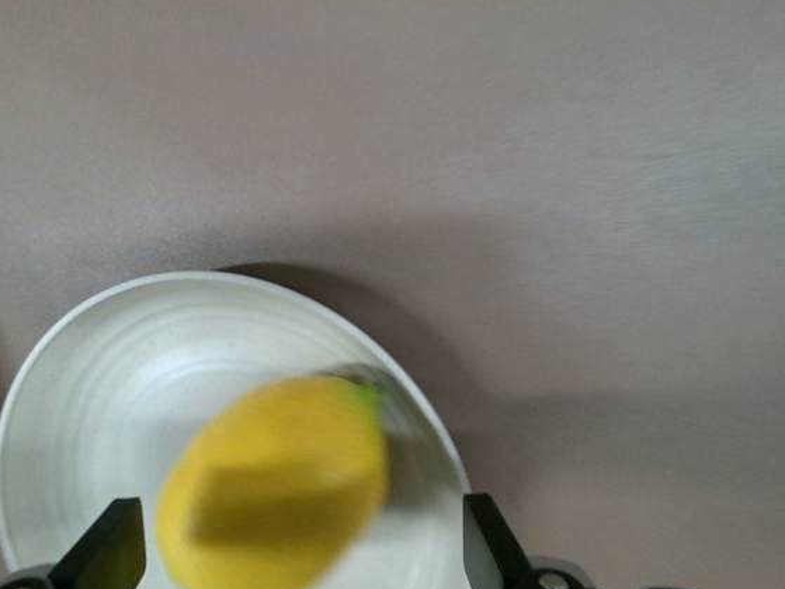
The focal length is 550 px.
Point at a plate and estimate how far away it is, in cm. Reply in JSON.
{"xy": [97, 402], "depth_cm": 21.3}
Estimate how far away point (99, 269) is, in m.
0.220
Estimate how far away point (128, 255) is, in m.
0.216
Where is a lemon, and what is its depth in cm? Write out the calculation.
Location: (274, 505)
Edges: (207, 425), (347, 547)
Size in the image = √((347 - 207)² + (547 - 425)²) = 186 px
Actual size ≈ 5.5 cm
Depth = focal length × actual size / size in the image = 550 × 5.5 / 186 = 16.3 cm
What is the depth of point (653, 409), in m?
0.178
